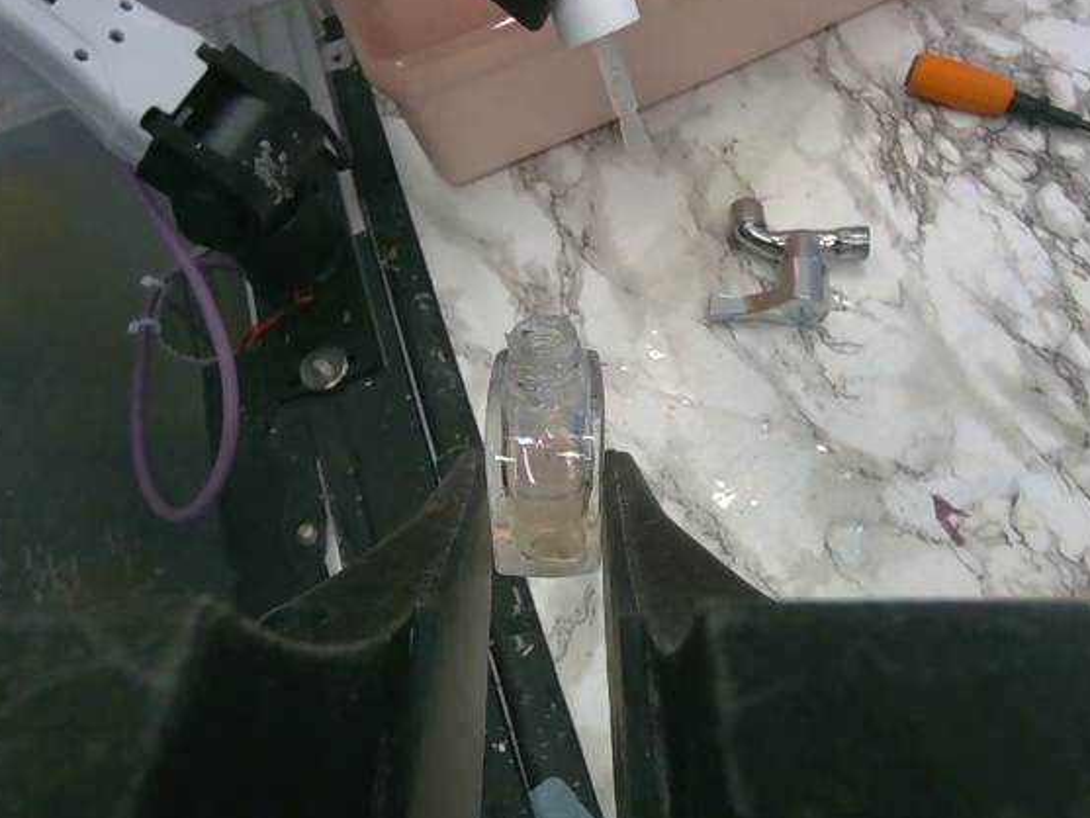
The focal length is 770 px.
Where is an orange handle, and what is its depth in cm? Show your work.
Position in the image: (961, 87)
Edges: (908, 71), (1012, 100)
Apparent span = √((1012 - 908)² + (100 - 71)²) = 108 px
Actual span ≈ 6.5 cm
Distance = focal length · actual span / apparent span = 770 · 6.5 / 108 = 46.3 cm
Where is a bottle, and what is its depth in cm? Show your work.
Position in the image: (545, 409)
Edges: (544, 318), (544, 576)
Apparent span = 576 - 318 = 258 px
Actual span ≈ 4.7 cm
Distance = focal length · actual span / apparent span = 770 · 4.7 / 258 = 14.0 cm
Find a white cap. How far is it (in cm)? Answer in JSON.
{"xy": [595, 4], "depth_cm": 14.5}
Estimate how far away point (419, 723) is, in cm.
7.3
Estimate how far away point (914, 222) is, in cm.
46.3
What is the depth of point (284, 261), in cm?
46.2
